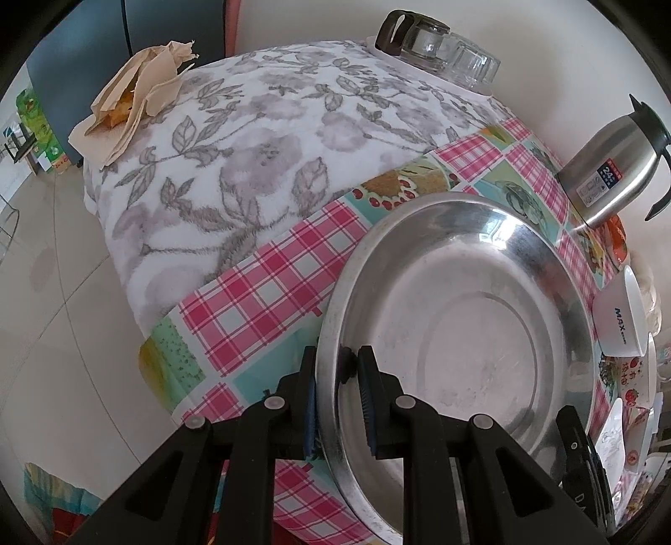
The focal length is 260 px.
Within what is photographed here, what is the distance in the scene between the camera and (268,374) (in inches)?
4.64

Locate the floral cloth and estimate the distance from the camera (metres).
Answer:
(251,147), 0.176 metres

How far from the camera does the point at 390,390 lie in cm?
8.7

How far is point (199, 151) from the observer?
6.62 inches

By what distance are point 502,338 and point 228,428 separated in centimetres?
17.5

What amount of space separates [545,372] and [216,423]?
0.735 feet

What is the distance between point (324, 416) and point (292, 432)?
0.087 ft

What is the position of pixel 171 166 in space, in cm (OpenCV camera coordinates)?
(-13.0, -9.7, 15.9)

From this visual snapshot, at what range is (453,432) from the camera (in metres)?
0.067

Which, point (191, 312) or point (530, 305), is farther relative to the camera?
point (530, 305)

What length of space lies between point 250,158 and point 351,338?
0.150 metres

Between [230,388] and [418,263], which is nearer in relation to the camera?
[230,388]

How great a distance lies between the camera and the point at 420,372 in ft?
0.445

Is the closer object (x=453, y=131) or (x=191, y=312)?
(x=191, y=312)

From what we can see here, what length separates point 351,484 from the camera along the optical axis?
0.081 meters

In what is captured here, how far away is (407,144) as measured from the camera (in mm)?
209

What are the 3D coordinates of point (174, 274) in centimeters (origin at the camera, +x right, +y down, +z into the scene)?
(-9.4, -0.8, 13.1)

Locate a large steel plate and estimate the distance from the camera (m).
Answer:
[461,335], 0.148 m

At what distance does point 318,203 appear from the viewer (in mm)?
165
